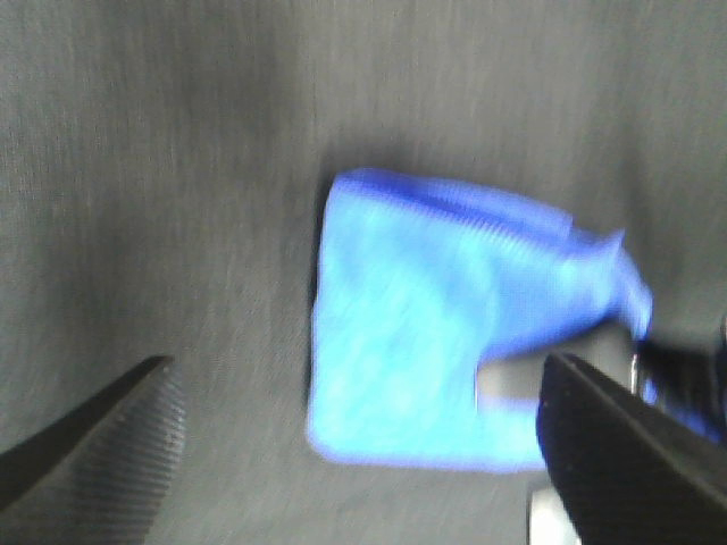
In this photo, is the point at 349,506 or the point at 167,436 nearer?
the point at 167,436

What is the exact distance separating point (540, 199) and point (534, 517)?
18.5 cm

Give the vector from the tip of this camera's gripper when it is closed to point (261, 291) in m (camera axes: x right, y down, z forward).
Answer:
(-0.045, -0.012, 0.131)

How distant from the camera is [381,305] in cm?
24.1

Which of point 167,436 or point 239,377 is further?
point 239,377

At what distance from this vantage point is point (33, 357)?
0.728 ft

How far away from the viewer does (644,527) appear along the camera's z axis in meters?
0.08

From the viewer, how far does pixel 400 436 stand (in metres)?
0.25

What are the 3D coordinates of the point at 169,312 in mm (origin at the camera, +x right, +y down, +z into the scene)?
(-81, 28, 239)

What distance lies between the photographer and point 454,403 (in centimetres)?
25.6

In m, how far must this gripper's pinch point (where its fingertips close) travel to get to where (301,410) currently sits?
0.15

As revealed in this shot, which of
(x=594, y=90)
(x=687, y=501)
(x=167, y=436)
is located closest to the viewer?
(x=687, y=501)

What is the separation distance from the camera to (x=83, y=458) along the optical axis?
80 mm

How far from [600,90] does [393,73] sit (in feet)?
0.41

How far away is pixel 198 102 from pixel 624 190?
0.778 ft

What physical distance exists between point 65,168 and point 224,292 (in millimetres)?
79

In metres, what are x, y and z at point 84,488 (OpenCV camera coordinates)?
(-0.039, 0.034, 0.080)

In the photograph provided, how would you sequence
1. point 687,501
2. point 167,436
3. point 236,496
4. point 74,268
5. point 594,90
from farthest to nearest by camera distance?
point 594,90, point 236,496, point 74,268, point 167,436, point 687,501

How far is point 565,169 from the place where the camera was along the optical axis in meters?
0.31

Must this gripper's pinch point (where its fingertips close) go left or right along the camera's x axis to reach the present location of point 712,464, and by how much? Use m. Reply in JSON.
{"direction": "right", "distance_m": 0.048}

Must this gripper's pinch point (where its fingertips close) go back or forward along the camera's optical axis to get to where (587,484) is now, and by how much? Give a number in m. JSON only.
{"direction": "back", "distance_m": 0.020}

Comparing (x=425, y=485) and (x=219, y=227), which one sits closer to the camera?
(x=219, y=227)

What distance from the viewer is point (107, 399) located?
0.10 meters

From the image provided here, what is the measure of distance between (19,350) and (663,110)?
1.138 feet

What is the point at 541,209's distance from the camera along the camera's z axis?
11.90 inches

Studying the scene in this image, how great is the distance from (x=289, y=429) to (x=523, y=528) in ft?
0.53

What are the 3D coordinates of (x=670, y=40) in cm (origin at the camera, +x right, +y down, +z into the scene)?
(17.7, -11.9, 32.3)
